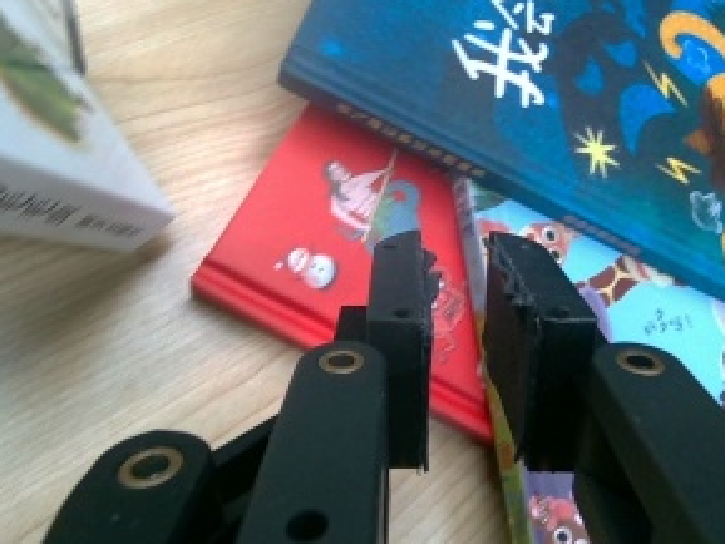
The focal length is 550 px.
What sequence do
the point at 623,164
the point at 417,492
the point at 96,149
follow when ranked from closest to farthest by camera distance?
the point at 96,149, the point at 417,492, the point at 623,164

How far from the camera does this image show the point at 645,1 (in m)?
0.211

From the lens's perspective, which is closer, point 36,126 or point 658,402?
point 658,402

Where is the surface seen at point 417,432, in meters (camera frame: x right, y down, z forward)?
(0.008, 0.023, 0.079)

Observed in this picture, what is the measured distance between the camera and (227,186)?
6.46 inches

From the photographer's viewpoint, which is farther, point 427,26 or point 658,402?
point 427,26

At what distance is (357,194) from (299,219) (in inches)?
0.78

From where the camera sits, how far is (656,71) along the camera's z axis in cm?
19.8

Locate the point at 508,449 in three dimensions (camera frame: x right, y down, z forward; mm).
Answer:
(39, 48, 143)

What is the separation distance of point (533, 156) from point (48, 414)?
148 mm

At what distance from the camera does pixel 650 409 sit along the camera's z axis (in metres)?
0.060

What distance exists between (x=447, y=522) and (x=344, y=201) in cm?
9.6

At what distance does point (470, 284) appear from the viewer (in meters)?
0.161

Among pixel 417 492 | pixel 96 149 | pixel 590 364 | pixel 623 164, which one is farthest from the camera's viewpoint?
pixel 623 164

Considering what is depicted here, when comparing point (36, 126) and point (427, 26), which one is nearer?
point (36, 126)

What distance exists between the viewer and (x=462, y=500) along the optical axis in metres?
0.154

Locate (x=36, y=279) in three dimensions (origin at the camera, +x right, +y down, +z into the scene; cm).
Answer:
(-8.1, 0.2, 14.1)

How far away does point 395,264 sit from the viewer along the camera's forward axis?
95 mm

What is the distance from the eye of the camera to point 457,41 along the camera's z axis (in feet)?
0.564

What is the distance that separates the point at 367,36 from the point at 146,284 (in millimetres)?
95

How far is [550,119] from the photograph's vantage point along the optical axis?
173 mm

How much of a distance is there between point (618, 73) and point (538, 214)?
0.069 metres

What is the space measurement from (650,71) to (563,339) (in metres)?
0.171
